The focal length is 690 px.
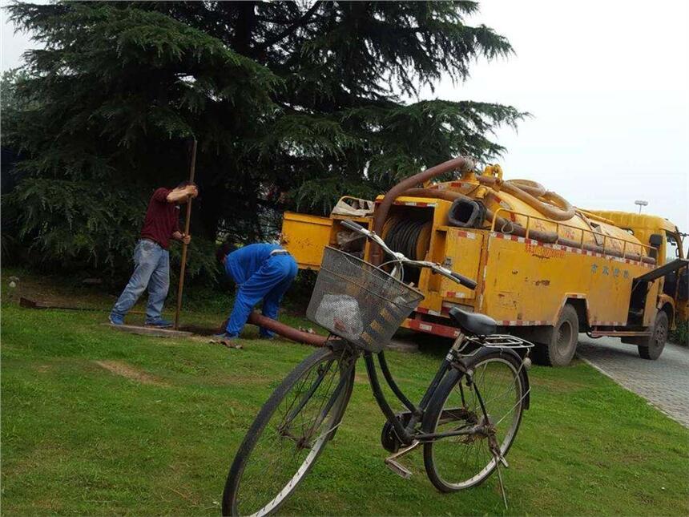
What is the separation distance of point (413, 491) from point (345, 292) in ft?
4.65

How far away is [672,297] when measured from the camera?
15023 mm

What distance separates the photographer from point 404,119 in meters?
13.2

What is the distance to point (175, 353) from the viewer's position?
692 centimetres

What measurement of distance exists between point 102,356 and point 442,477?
3.68m

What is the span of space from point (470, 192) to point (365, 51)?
552 centimetres

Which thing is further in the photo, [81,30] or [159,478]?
[81,30]

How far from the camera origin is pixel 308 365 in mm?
3379

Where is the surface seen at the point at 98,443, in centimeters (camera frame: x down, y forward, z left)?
(110, 411, 146)

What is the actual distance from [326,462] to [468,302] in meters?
5.43

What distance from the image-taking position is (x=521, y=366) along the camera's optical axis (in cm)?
461

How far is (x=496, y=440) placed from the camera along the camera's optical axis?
4.48 m

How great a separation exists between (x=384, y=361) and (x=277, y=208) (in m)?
10.8

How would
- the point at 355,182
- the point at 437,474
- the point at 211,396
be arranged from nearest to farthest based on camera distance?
the point at 437,474
the point at 211,396
the point at 355,182

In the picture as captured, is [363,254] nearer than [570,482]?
No

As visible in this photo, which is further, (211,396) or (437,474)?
(211,396)

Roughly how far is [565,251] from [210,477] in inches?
314

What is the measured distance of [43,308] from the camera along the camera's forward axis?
938 centimetres

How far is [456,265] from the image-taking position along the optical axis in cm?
914

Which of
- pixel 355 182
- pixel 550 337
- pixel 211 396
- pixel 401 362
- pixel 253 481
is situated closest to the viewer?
pixel 253 481

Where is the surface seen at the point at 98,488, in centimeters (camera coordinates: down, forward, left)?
(117, 352, 124)

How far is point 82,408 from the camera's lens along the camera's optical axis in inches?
185

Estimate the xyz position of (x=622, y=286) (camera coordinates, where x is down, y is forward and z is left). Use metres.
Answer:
(0.51, 12.69, -5.09)
